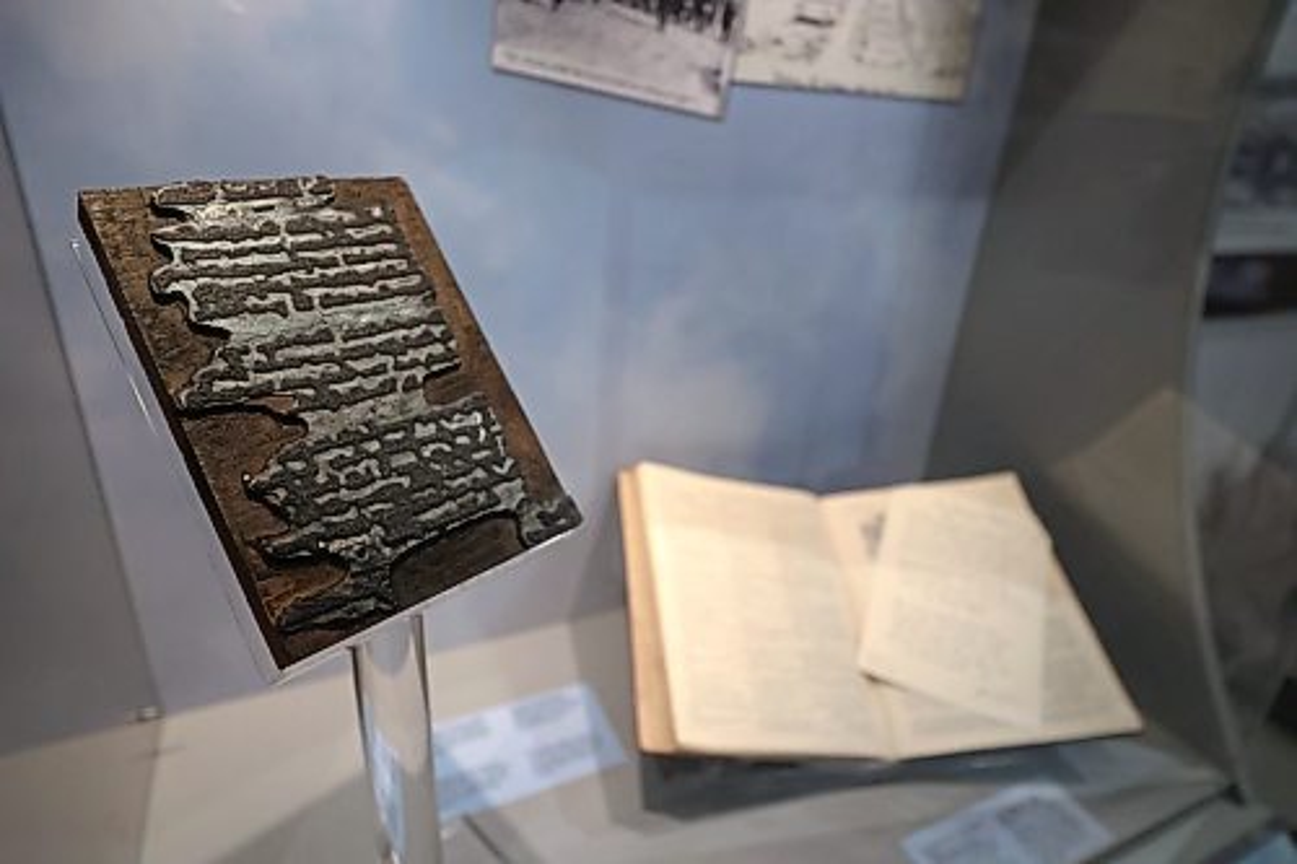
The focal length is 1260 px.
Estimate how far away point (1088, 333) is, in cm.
79.6
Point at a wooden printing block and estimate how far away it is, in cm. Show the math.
Position in the image: (325, 395)
Endpoints: (180, 188), (455, 582)
Size in pixels = sqrt((455 - 180)**2 + (582 - 188)**2) = 480 px
Physical size ~ 18.4 cm
Depth = focal length * physical size / size in pixels = 1260 * 18.4 / 480 = 48.3 cm
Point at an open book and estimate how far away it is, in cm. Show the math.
Position in the image: (852, 621)
Endpoints: (629, 595), (1106, 657)
Size in pixels = sqrt((1106 - 629)**2 + (657 - 595)**2) = 481 px
Physical size ~ 28.4 cm
Depth = focal length * physical size / size in pixels = 1260 * 28.4 / 481 = 74.4 cm
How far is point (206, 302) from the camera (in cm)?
47.4
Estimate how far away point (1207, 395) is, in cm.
73.2
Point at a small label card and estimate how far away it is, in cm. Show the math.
Position in the image: (522, 748)
Endpoints: (437, 777), (608, 722)
Size in pixels = sqrt((608 - 437)**2 + (777 - 722)**2) = 180 px
Physical size ~ 10.2 cm
Depth = focal length * physical size / size in pixels = 1260 * 10.2 / 180 = 71.4 cm
